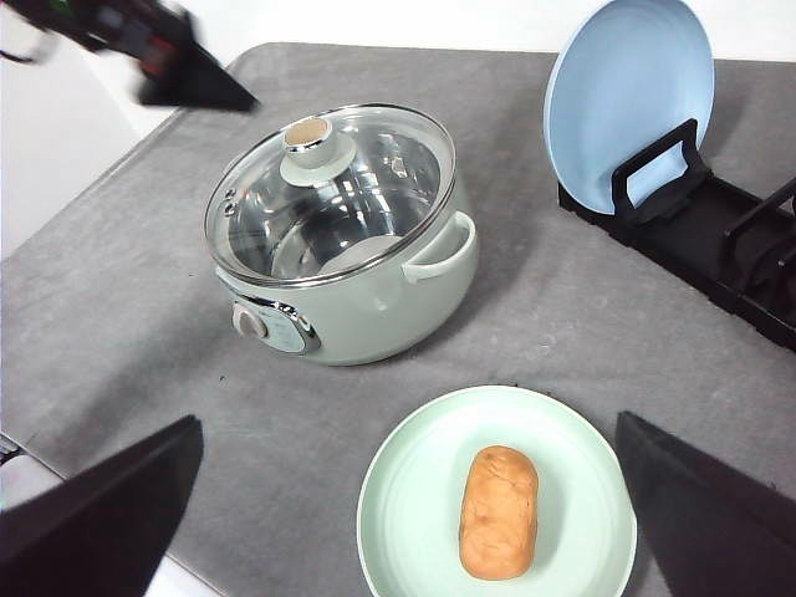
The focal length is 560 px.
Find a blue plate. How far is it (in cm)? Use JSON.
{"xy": [631, 77], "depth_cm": 54.4}
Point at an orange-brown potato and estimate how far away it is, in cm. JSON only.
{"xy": [499, 504], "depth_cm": 38.2}
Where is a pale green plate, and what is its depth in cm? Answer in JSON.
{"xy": [413, 485], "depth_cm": 45.2}
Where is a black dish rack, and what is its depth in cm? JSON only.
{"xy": [725, 239], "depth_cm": 45.9}
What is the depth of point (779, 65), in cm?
68.0
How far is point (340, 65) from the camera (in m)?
0.957
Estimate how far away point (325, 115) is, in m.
0.572
